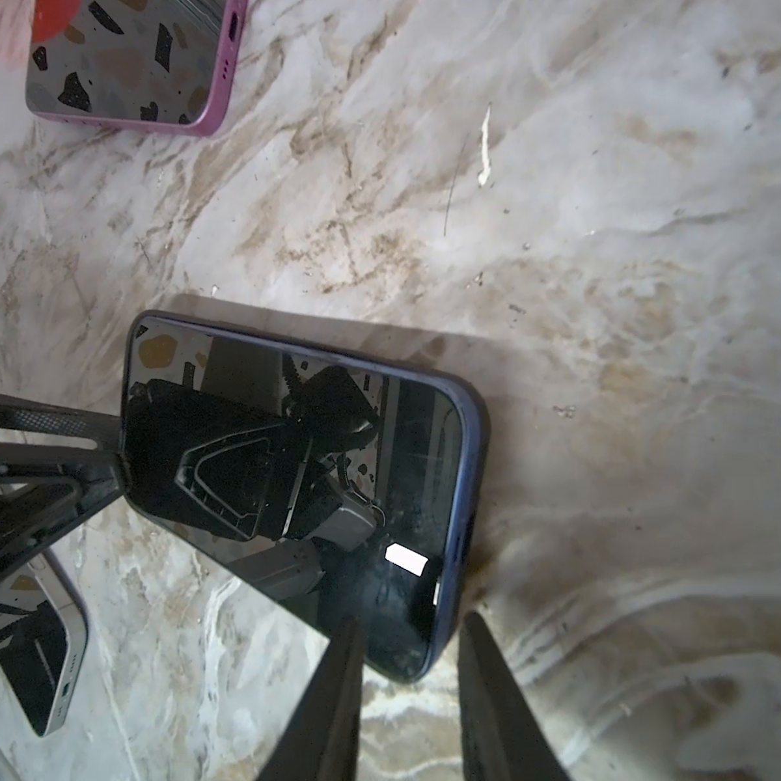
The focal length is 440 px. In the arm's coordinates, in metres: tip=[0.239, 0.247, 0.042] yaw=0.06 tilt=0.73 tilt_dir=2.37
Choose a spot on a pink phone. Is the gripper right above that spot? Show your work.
Pink phone: pixel (140, 63)
Spot straight below the gripper: (437, 611)
Error right in the image ≈ -0.132 m
Error up in the image ≈ 0.178 m
Image right, in the arm's axes = (cos(yaw), sin(yaw)) = (cos(0.06), sin(0.06)) = (0.998, 0.060)
Image up, in the arm's axes = (-sin(yaw), cos(yaw)) = (-0.060, 0.998)
Move = error right × image right + error up × image up = -0.132 × (0.998, 0.060) + 0.178 × (-0.060, 0.998) = (-0.142, 0.170) m
Target = tip + move = (0.239, 0.247) + (-0.142, 0.170) = (0.097, 0.417) m
Distance to move = √((-0.142)² + 0.170²) = 0.222 m
Lined up (within 0.02 m)? 0.222 ≥ 0.02, so no
